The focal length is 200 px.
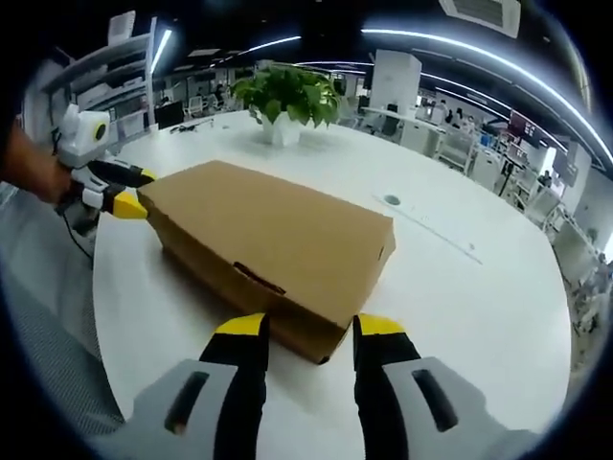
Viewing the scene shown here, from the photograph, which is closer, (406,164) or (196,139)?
(406,164)

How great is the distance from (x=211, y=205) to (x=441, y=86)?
22.733ft

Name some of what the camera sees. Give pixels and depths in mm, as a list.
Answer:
- round grommet (391, 200): 428 mm

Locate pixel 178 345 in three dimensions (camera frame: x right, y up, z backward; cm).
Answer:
(-14.2, -13.1, -16.0)

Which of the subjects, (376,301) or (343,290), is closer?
(343,290)

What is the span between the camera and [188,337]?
0.171m

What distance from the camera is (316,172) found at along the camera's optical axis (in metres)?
0.513

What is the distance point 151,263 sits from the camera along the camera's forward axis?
0.795ft

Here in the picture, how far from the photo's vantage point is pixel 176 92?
14.715 ft

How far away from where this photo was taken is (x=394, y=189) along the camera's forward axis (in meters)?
0.476

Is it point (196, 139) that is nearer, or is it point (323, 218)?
point (323, 218)

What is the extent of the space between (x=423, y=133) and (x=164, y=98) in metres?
7.181

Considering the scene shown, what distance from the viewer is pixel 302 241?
0.507 feet

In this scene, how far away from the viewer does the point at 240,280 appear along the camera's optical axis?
131 mm

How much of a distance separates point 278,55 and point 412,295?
7.257 m

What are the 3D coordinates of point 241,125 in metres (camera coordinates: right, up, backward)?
(-0.372, 0.576, -1.000)

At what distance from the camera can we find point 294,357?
6.80 inches

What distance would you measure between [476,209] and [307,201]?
0.570 m
